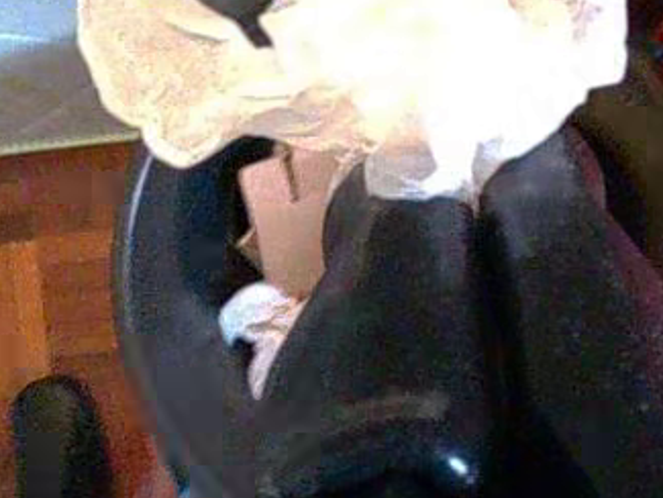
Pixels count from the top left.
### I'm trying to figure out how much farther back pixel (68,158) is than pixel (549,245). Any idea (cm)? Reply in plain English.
The front-to-back separation from pixel (549,245) back to pixel (68,158) is 62.5 centimeters.

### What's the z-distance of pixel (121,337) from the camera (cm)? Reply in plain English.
The distance between the lens and pixel (121,337) is 40.0 centimeters.

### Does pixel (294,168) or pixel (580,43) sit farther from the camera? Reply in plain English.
Given pixel (294,168) and pixel (580,43), the farther one from the lens is pixel (294,168).

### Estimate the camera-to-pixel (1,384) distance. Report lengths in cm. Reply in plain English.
The estimated depth of pixel (1,384) from the camera is 71.0 centimeters.

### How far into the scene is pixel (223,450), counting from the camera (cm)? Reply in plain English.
From the lens, pixel (223,450) is about 42.8 centimeters away.

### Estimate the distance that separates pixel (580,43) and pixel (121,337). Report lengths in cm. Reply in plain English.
distance from pixel (580,43) to pixel (121,337) is roughly 34.8 centimeters

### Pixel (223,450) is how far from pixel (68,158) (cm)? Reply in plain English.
The actual distance between pixel (68,158) and pixel (223,450) is close to 34.8 centimeters.

